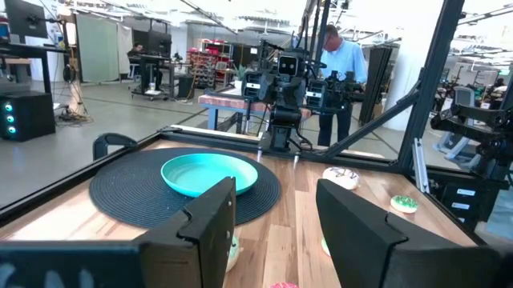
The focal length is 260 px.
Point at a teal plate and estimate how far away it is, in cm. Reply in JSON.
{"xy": [193, 171], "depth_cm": 59.0}
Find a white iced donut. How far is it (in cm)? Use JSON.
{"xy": [345, 177], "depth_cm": 62.5}
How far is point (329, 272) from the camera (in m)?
0.349
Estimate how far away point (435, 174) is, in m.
0.731
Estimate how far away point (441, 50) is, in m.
0.635
